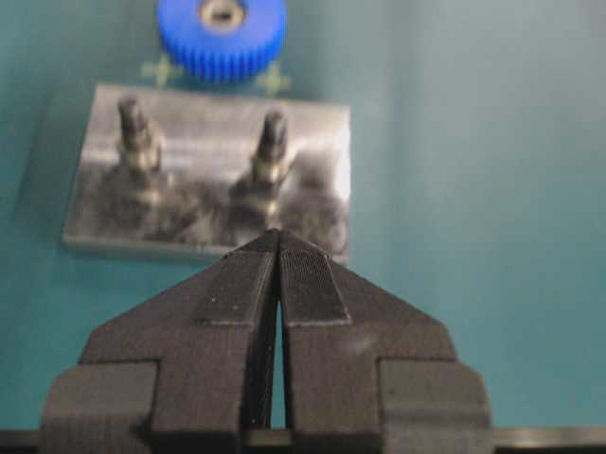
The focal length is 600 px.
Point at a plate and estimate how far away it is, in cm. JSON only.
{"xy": [211, 174], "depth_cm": 33.0}
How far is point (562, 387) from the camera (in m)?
0.314
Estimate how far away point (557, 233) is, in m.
0.355
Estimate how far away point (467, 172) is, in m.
0.368
